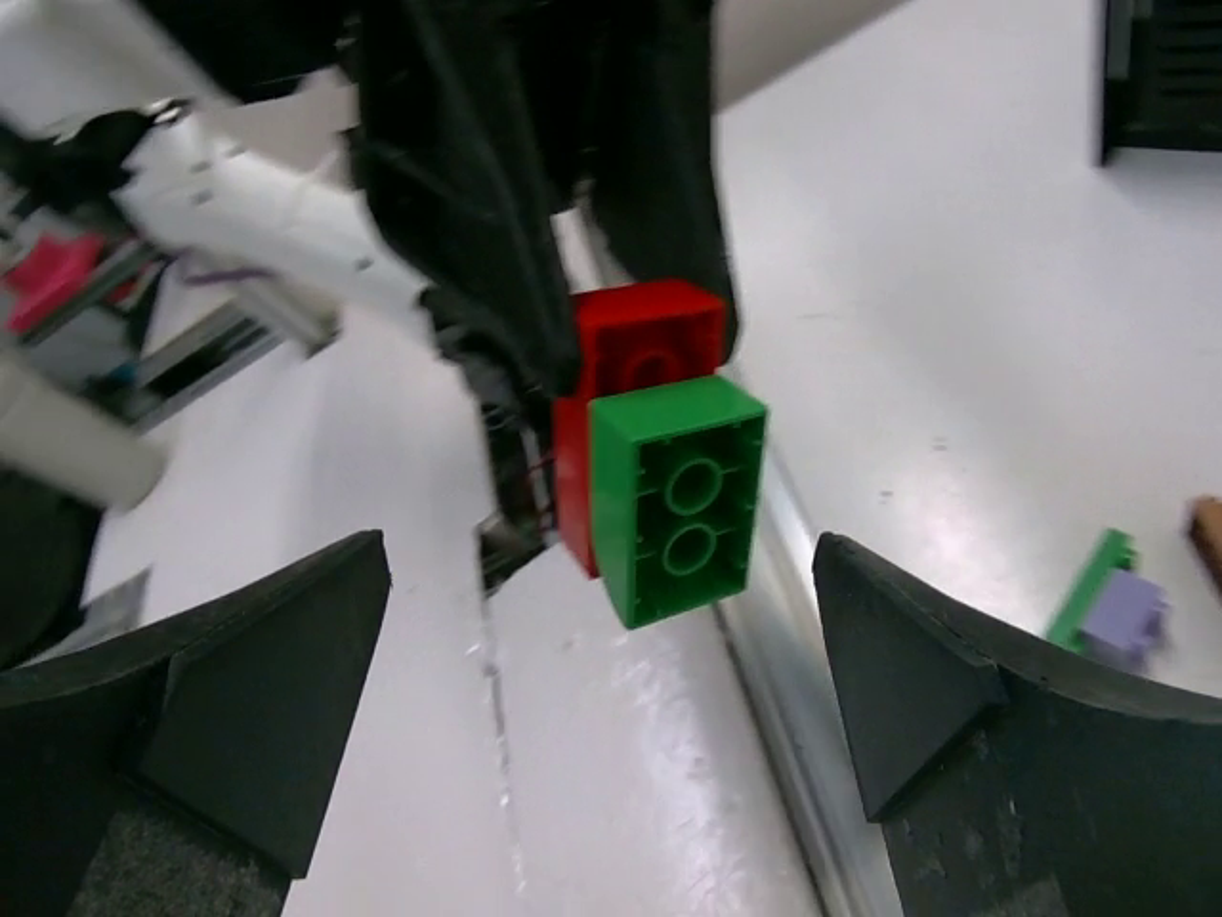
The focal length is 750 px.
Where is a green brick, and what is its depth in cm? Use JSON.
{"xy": [676, 449], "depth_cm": 15.5}
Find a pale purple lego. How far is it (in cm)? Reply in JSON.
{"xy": [1121, 629], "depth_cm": 30.2}
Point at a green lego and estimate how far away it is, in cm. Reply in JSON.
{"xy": [1114, 554], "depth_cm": 31.7}
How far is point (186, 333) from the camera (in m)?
0.954
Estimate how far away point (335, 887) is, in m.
0.450
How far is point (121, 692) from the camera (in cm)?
7.2
